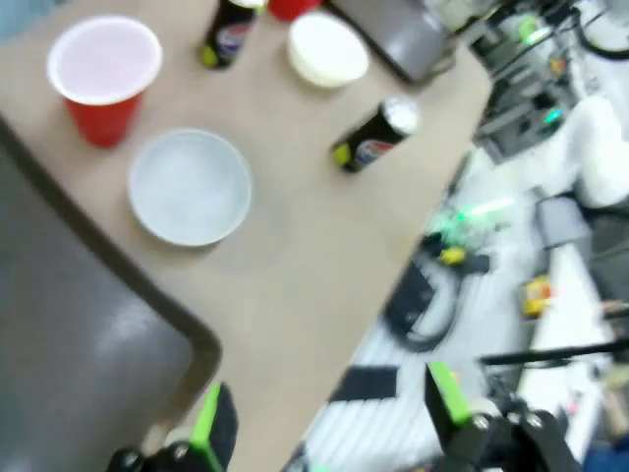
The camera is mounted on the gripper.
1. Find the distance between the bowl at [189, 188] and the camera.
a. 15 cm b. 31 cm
b.
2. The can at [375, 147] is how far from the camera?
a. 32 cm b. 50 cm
a.
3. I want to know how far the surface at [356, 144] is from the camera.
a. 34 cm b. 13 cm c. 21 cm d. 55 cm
a.
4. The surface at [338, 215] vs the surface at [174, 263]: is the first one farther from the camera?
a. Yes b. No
a.
